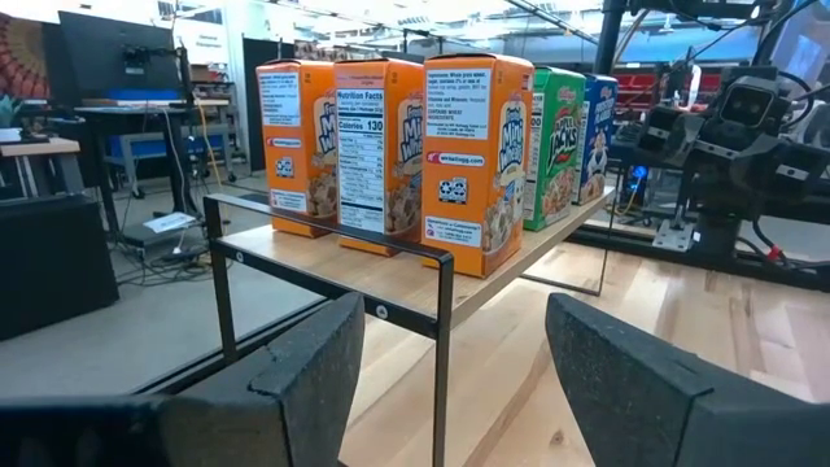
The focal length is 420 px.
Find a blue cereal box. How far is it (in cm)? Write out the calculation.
Location: (601, 84)
Edges: (586, 201), (603, 75)
Size in pixels = sqrt((603 - 586)**2 + (201 - 75)**2) = 127 px
True size ~ 12.2 cm
Distance from the camera = focal length * true size / size in pixels = 420 * 12.2 / 127 = 40.3 cm
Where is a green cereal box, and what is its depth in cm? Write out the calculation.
Location: (558, 83)
Edges: (546, 225), (560, 70)
Size in pixels = sqrt((560 - 546)**2 + (225 - 70)**2) = 156 px
True size ~ 12.0 cm
Distance from the camera = focal length * true size / size in pixels = 420 * 12.0 / 156 = 32.3 cm
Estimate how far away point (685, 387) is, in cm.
6.0
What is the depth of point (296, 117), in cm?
28.4
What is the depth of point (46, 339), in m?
1.908
